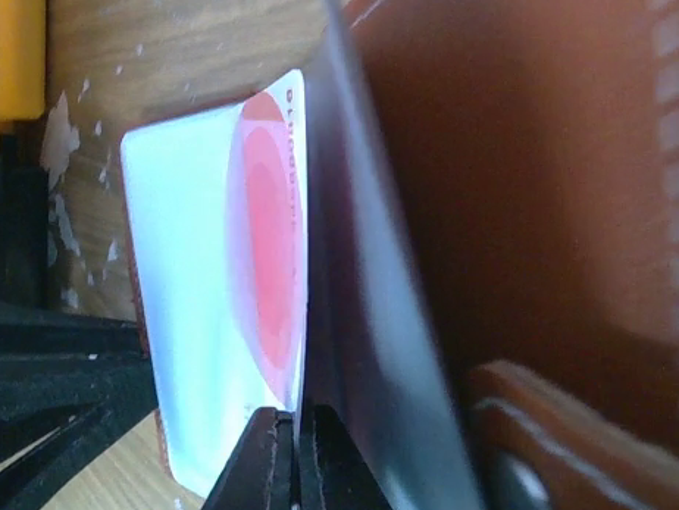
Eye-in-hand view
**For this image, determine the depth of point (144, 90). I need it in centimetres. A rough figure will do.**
16 cm.

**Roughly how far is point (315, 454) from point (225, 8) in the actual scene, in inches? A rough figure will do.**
4 in.

